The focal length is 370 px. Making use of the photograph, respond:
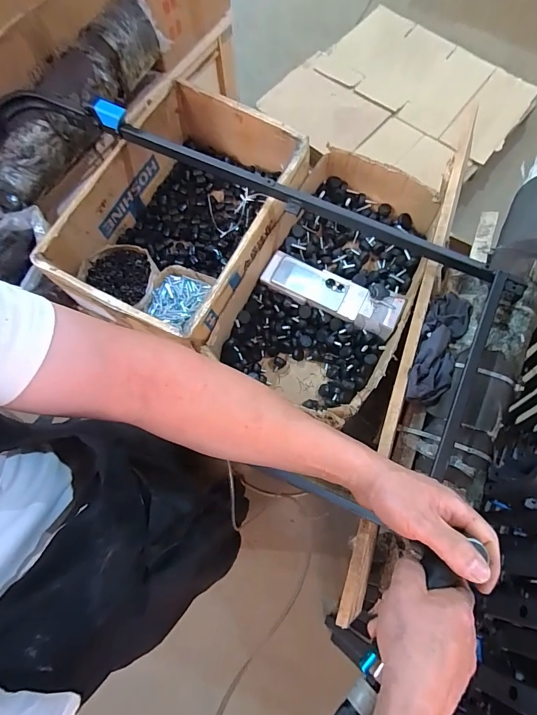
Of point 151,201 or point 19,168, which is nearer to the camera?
point 19,168

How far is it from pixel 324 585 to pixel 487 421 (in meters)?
1.01

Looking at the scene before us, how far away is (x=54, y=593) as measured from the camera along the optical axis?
0.29 metres

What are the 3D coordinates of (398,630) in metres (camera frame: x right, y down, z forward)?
(0.107, 0.225, 0.289)

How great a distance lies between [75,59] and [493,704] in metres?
1.40

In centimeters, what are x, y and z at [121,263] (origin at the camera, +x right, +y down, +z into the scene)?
(-31.7, -20.4, 85.0)

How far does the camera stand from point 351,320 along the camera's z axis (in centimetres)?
79.0

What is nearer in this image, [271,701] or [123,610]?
[123,610]

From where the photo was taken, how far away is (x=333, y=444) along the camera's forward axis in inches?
14.66

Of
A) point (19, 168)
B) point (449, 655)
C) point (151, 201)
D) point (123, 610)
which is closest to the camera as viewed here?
point (449, 655)

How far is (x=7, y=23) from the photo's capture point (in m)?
0.79

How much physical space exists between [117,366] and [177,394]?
0.188ft

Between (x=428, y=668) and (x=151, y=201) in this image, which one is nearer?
(x=428, y=668)

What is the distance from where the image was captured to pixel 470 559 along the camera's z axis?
1.016 ft

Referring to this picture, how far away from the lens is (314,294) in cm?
80.5

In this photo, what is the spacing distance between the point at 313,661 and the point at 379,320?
1150 mm

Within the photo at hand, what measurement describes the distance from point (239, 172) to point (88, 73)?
0.45m

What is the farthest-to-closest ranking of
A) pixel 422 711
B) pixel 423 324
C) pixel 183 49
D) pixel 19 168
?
pixel 183 49 > pixel 19 168 > pixel 423 324 > pixel 422 711

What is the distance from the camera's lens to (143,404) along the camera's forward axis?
35.4cm

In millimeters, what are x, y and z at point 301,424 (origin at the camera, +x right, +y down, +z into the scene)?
(35, 68, 372)

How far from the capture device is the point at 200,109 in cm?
87.3

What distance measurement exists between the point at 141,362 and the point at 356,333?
54.1 cm

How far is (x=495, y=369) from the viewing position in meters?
0.62
